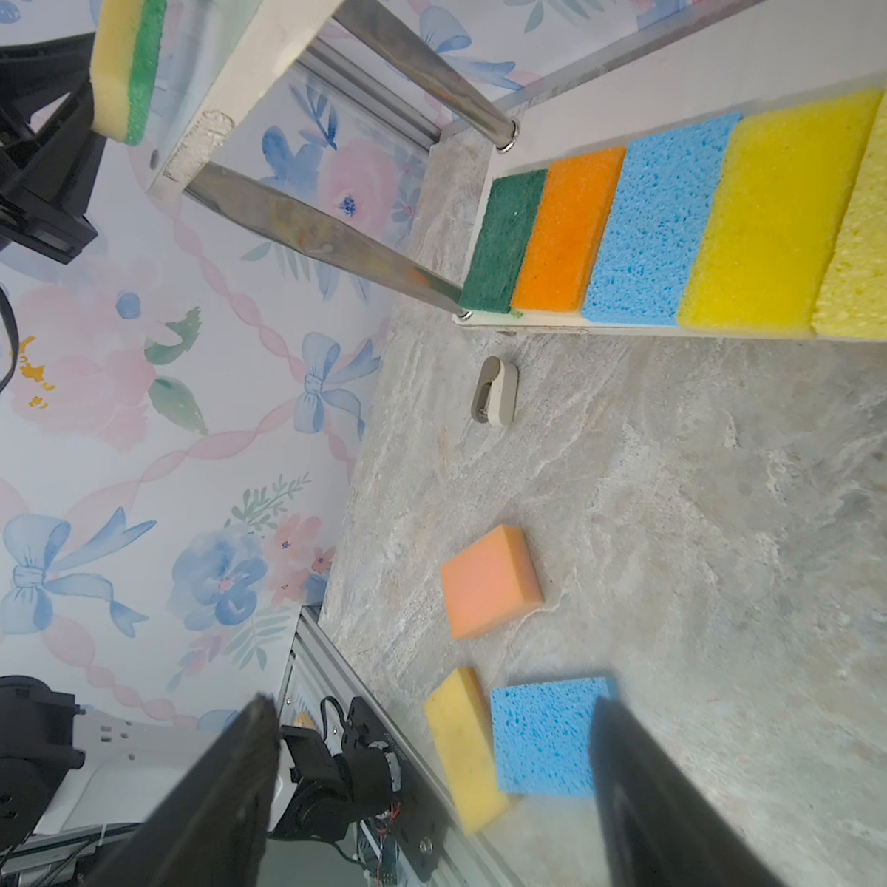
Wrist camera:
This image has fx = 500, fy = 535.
1. Compute the distance along the gripper's forward axis from the finger tips to the blue sponge seen at (670, 177). Roughly is fine. Spell it out.
three hundred four millimetres
2. how far do I still have to push forward to be even with the yellow sponge seen at (457, 712)
Roughly is fine. Spell it out.
two hundred fifty-nine millimetres
3. how much do we translate the arm in the plane normal to the approach direction to target the blue sponge seen at (670, 177)
Roughly is fine. Spell it out.
one hundred sixty-one millimetres right, eighty-eight millimetres up
4. Should you shift left or right to be lined up with the yellow sponge seen at (457, 712)?
right
